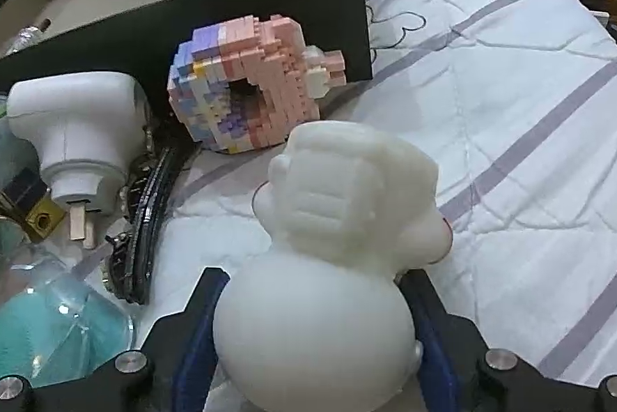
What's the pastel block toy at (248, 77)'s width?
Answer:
Roughly 6.5 cm.
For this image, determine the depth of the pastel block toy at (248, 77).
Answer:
Roughly 14.2 cm.
